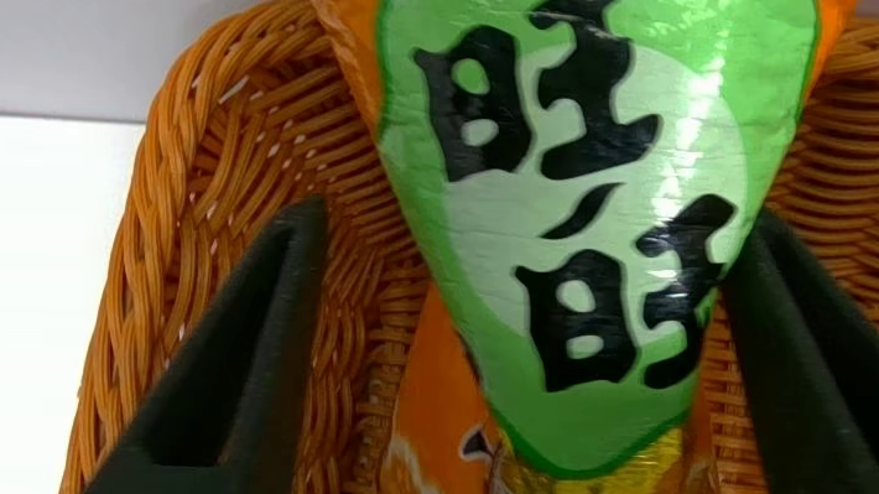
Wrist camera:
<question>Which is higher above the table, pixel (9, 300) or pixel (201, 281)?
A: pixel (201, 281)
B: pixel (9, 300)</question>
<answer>A: pixel (201, 281)</answer>
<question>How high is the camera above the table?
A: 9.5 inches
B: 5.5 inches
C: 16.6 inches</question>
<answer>A: 9.5 inches</answer>
